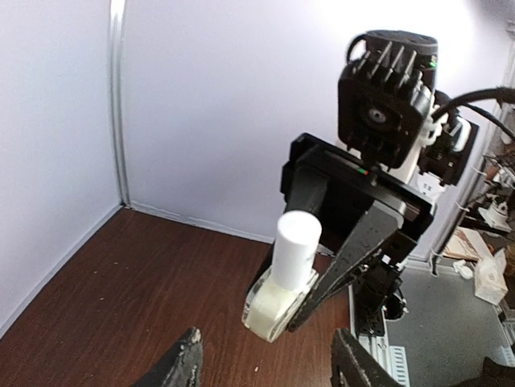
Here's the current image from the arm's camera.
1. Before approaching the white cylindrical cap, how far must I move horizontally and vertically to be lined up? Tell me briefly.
Roughly 11 mm to the right and 39 mm up.
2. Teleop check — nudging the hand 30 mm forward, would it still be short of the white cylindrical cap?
No.
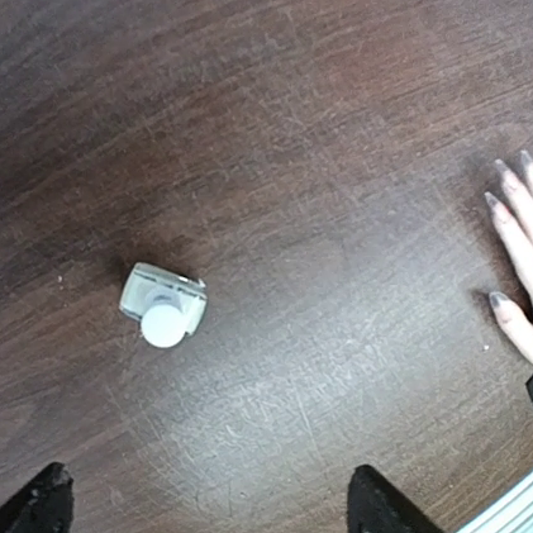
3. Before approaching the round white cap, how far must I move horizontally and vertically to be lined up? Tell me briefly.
Roughly 17 mm to the left and 10 mm up.
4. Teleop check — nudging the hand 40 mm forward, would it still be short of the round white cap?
Yes.
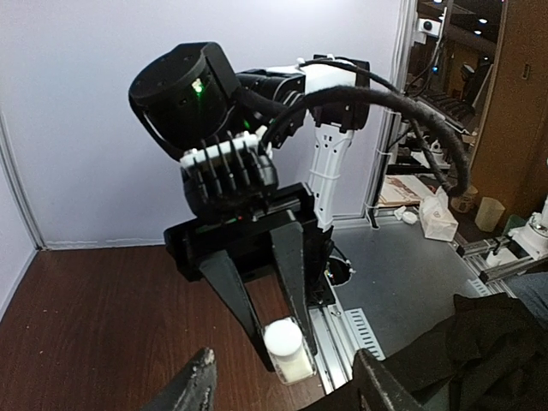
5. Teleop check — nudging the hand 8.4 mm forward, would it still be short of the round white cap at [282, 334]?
Yes.
